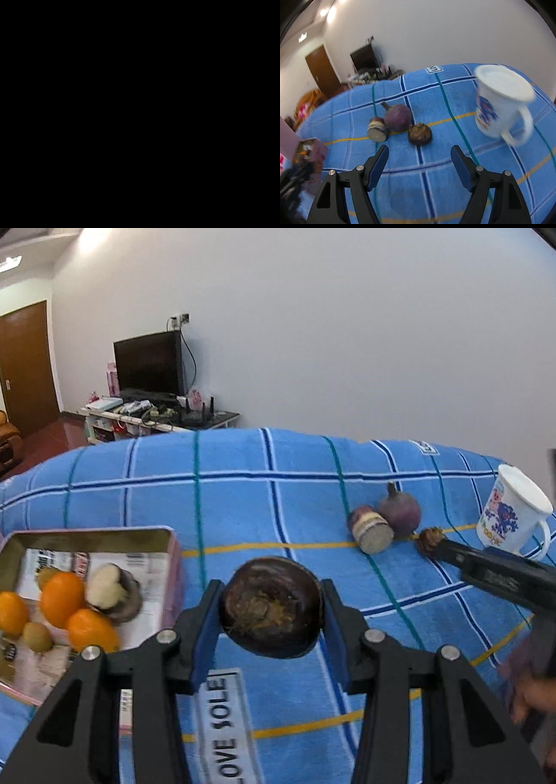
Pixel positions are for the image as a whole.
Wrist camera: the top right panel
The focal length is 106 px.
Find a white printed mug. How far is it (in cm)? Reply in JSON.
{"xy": [502, 103], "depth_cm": 9.7}
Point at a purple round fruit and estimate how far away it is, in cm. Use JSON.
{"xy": [398, 117], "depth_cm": 17.5}
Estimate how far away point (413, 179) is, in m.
0.13
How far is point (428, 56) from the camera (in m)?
1.07
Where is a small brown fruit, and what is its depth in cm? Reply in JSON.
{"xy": [420, 134], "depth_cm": 16.3}
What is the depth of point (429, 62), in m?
1.12
